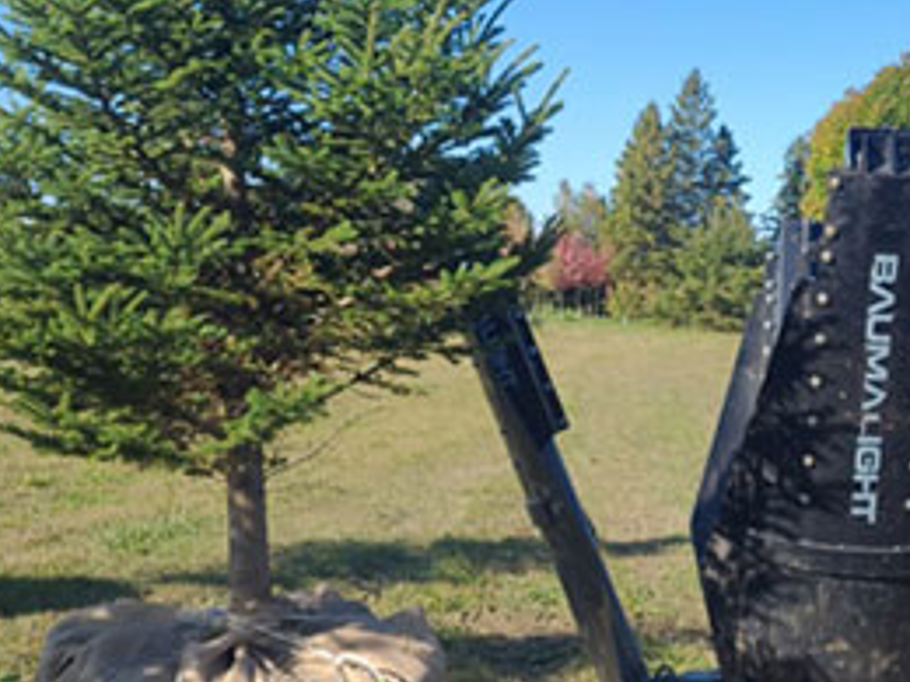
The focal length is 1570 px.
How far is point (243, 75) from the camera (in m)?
3.25
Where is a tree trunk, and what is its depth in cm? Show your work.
Position in the image: (246, 529)
Edge pixels: (243, 445), (246, 610)
Size in the image = sqrt((246 - 243)^2 + (610 - 445)^2) = 165 px
Real size: about 36.0 cm
Distance = focal length * real size / size in the image = 1570 * 36.0 / 165 = 342.5 cm
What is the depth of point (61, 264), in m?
3.04
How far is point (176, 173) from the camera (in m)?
3.26
